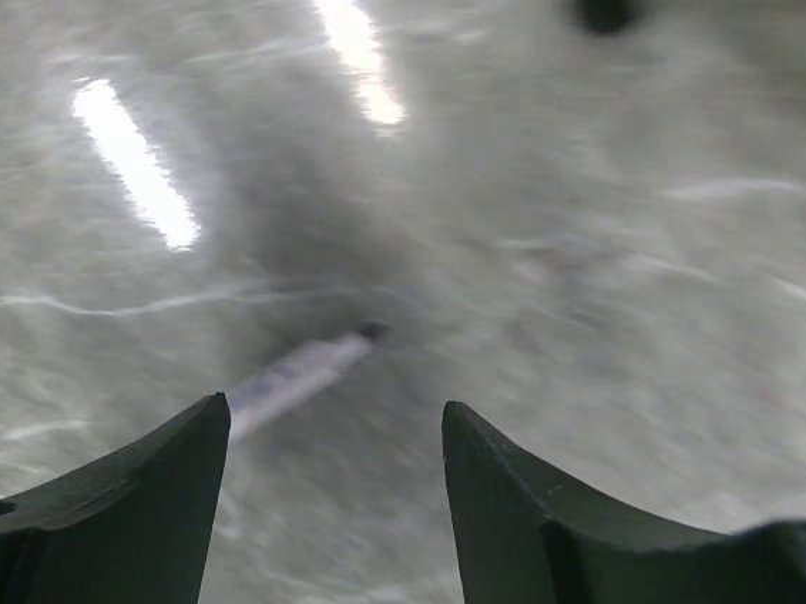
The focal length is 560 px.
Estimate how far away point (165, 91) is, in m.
0.151
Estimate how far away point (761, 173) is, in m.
0.175
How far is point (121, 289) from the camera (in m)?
0.169
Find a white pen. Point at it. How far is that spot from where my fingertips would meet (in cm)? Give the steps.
Where the fingertips would meet: pixel (336, 412), depth ≈ 14.9 cm
White pen: pixel (318, 363), depth ≈ 18.3 cm
Ahead = object depth − fingertip depth = 18.3 − 14.9 = 3.4 cm
Right of the fingertips ≈ -0.7 cm
Down from the fingertips ≈ -1.2 cm
Distance = √(ahead² + right² + down²) = √(3.4² + (-0.7)² + (-1.2)²) = 3.7 cm
